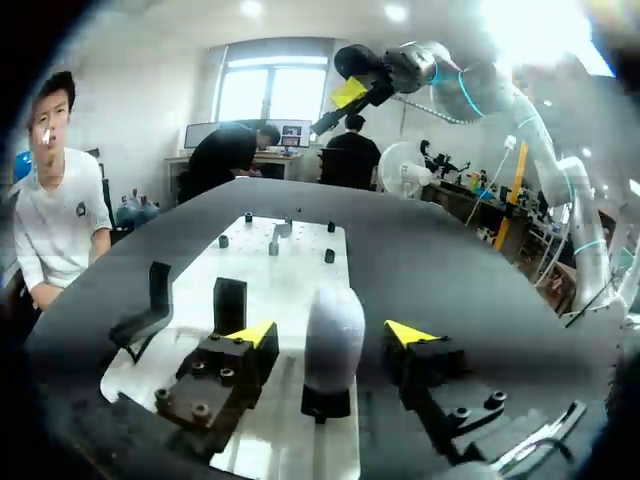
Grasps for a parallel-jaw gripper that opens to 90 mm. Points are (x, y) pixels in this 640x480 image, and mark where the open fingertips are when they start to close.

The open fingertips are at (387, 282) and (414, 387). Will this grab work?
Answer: No

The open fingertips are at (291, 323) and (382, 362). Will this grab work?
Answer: Yes

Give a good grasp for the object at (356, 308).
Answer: [[277, 360], [378, 365]]

